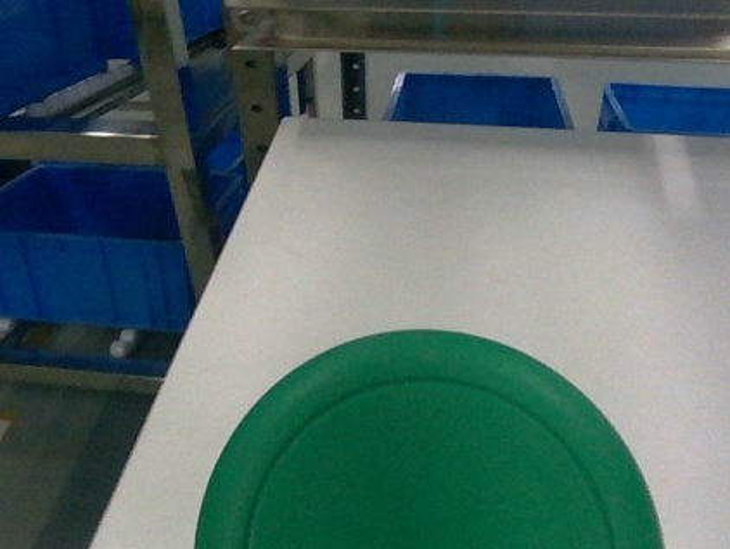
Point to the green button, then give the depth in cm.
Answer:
(431, 536), 6.2 cm

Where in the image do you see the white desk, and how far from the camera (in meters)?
(592, 234), 0.515 meters

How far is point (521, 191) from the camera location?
0.56m

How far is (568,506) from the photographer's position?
0.199 feet

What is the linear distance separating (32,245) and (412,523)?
1192 millimetres

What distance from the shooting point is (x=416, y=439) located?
6.5 cm

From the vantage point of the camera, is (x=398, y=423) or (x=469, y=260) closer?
(x=398, y=423)

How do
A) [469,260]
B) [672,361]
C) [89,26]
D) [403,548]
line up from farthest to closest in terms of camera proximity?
1. [89,26]
2. [469,260]
3. [672,361]
4. [403,548]

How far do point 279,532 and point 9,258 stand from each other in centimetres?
122.7

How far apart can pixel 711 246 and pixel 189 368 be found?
1.221 ft

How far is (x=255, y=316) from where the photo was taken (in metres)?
0.46

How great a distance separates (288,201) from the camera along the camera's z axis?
0.56 meters

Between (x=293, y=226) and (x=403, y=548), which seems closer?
(x=403, y=548)

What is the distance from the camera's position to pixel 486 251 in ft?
1.65

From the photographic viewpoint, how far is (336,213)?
548 millimetres

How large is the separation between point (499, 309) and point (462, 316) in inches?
1.00

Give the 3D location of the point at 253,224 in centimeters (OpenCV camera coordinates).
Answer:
(-8.7, -3.9, 54.0)

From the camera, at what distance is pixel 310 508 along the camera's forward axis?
61 millimetres

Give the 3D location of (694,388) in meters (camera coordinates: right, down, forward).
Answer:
(0.191, 0.067, 0.401)
